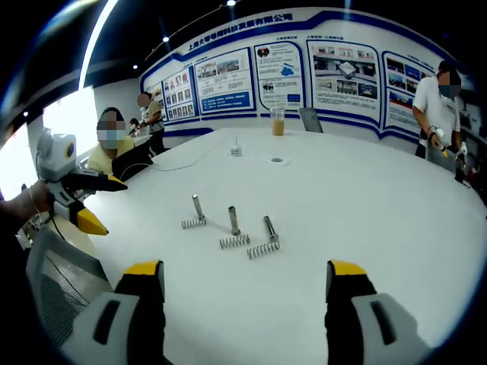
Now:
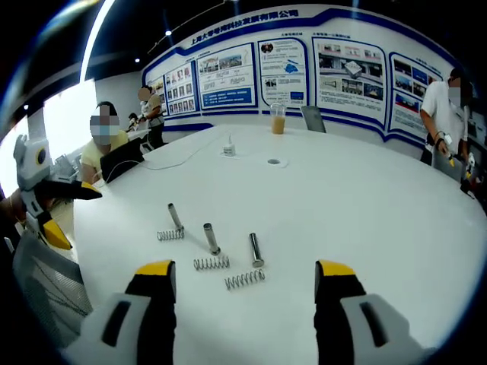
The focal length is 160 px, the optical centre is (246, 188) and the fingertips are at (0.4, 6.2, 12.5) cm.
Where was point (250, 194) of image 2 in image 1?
[260, 187]
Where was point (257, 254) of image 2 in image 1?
[272, 231]
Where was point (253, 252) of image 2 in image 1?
[268, 231]
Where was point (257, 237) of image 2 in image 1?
[270, 219]
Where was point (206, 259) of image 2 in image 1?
[230, 238]
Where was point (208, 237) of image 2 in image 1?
[231, 220]
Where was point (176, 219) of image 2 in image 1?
[199, 209]
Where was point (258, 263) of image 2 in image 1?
[274, 238]
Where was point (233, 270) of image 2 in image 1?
[254, 245]
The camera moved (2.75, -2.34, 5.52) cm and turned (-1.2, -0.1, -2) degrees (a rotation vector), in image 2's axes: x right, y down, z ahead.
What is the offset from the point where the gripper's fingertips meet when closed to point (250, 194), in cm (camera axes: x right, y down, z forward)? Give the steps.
In image 1: (260, 187)
Lens distortion: small
With the camera's turn undone = (260, 187) rotated by (1.2, 0.1, 2) degrees = (260, 184)
Disparity in x = 260 - 250 = 10 px
Pixels from centre = 260 - 246 = 14 px
Depth = (focal length * move right - pixels from centre * move ahead) / disparity = (160 * 2.75 - 14 * 5.52) / 10 = (440 - 77.28) / 10 = 362.72 / 10 = 36.3 cm
Right of the camera = (x - centre x) * depth / focal length = (250 - 246) * 36.3 / 160 = 0.9 cm
Down from the camera = (y - centre y) * depth / focal length = (194 - 188) * 36.3 / 160 = 1.4 cm
From the fingertips = (right, down, depth) - fingertips = (0.9, 1.4, 36.3) - (0.4, 6.2, 12.5) = (0.5, -4.8, 23.8) cm
Between the fingers? no
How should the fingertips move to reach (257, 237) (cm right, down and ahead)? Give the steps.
In image 1: (270, 219)
Lens distortion: small
With the camera's turn undone = (270, 219) rotated by (1.2, 0.1, 2) degrees = (269, 216)
Disparity in y = 216 - 237 = -21 px
Pixels from centre = 216 - 188 = 28 px
Depth = (focal length * move down - pixels from centre * move ahead) / disparity = (160 * (-2.34) - 28 * 5.52) / (-21) = (-374.4 - 154.56) / (-21) = -528.96 / (-21) = 25.2 cm
Right of the camera ≈ 1.8 cm
Down from the camera ≈ 8.0 cm
From the fingertips = (right, down, depth) - fingertips = (1.8, 8.0, 25.2) - (0.4, 6.2, 12.5) = (1.4, 1.8, 12.7) cm
Between the fingers? no
